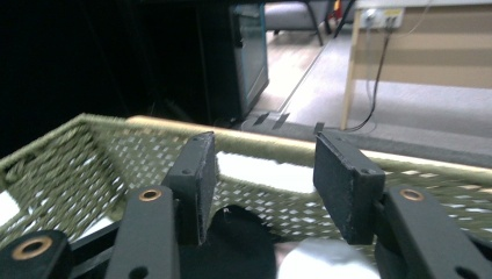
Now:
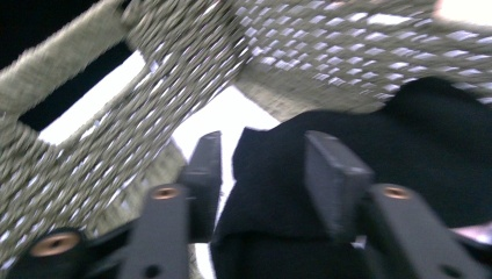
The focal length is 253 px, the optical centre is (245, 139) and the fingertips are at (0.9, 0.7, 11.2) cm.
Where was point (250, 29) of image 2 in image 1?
[123, 171]
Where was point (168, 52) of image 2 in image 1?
[46, 197]
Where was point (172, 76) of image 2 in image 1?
[48, 215]
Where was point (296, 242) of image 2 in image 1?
out of view
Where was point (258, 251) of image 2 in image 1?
out of view
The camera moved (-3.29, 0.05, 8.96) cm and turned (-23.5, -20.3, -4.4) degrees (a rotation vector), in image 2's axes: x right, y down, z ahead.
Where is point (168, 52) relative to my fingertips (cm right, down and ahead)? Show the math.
Match in image 1: (46, 197)
Lens distortion: small
Without the rotation = (46, 197) rotated by (23.5, 20.3, 4.4) degrees = (164, 80)
Shift in y = 80 − 52 = 28 px
Pixels from centre = 80 − 139 = -59 px
Depth = (focal length × move down − pixels from centre × move ahead) / shift = (253 × 0.05 − (-59) × 8.96) / 28 = (12.65 − (-528.64)) / 28 = 541.29 / 28 = 19.3 cm
Right of the camera = (x − centre x) × depth / focal length = (168 − 245) × 19.3 / 253 = -5.9 cm
Down from the camera = (y − centre y) × depth / focal length = (52 − 139) × 19.3 / 253 = -6.6 cm
Offset = (right, down, depth) − fingertips = (-5.9, -6.6, 19.3) − (0.9, 0.7, 11.2) = (-6.8, -7.3, 8.1) cm
Is that point where the fingertips would close? no
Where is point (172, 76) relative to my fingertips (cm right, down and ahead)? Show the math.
Match in image 1: (48, 215)
Lens distortion: small, but the point shifts too little to triangulate reliably
Depth ≈ 19.6 cm
Right of the camera = (x − centre x) × depth / focal length = (172 − 245) × 19.6 / 253 = -5.7 cm
Down from the camera = (y − centre y) × depth / focal length = (76 − 139) × 19.6 / 253 = -4.9 cm
Offset = (right, down, depth) − fingertips = (-5.7, -4.9, 19.6) − (0.9, 0.7, 11.2) = (-6.6, -5.6, 8.4) cm
Is that point where the fingertips would close? no
